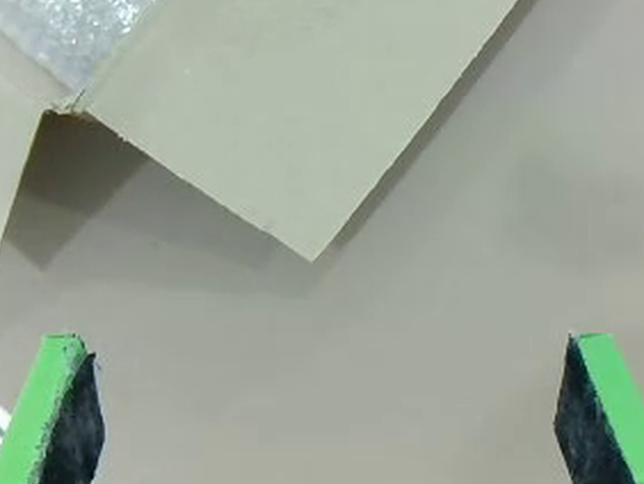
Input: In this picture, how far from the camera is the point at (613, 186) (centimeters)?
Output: 39 cm
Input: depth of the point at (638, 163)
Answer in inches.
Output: 15 in
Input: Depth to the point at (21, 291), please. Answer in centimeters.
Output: 42 cm
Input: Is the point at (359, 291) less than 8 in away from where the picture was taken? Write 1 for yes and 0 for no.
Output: 0
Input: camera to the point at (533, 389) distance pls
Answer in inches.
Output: 16 in
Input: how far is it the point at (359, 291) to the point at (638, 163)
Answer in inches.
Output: 6 in
